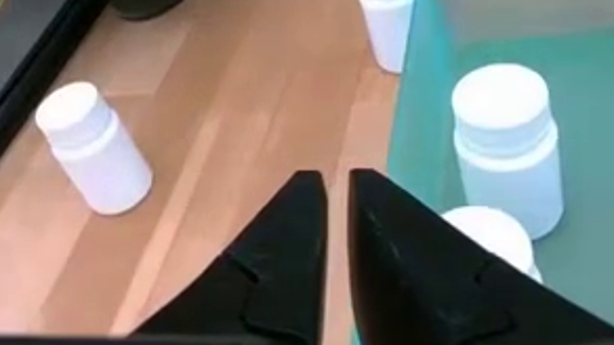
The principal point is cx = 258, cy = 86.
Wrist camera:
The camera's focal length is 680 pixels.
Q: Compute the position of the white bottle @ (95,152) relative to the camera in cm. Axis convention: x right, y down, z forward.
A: (-8.7, 3.5, 36.5)
